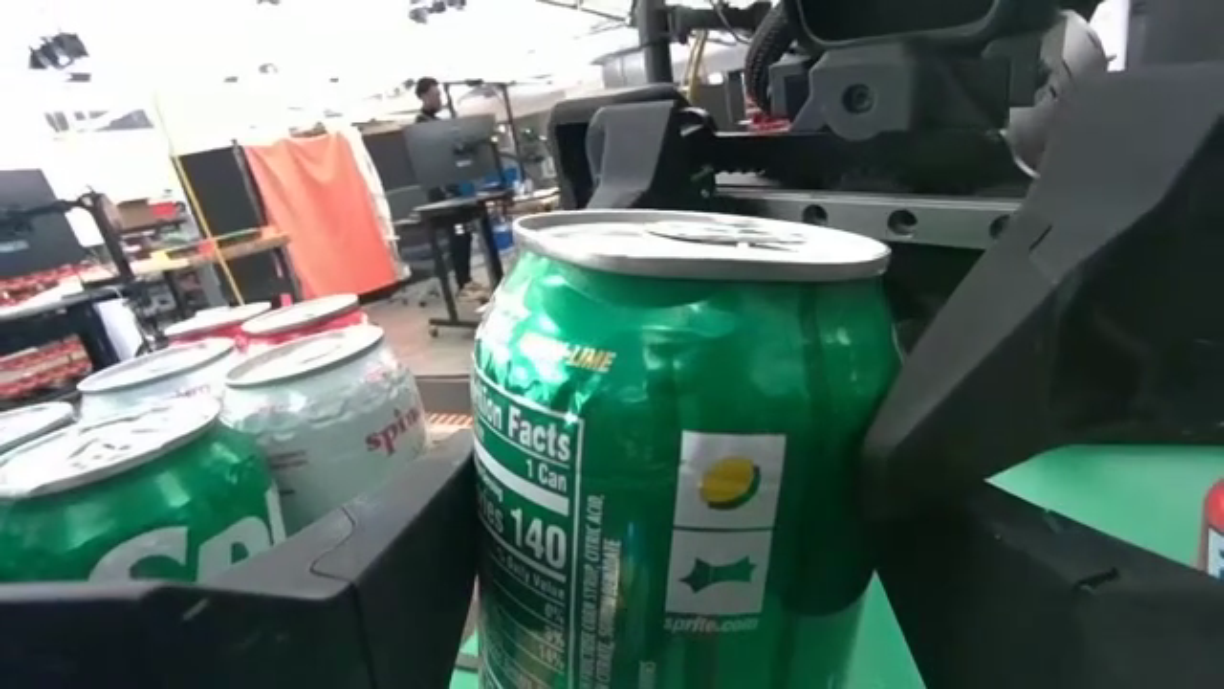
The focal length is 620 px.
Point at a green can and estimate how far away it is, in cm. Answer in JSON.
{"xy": [685, 343], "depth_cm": 7.3}
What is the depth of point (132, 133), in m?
4.112
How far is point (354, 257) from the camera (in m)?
5.190
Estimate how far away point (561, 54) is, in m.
5.100
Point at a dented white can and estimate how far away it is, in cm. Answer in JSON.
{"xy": [320, 395], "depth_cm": 21.5}
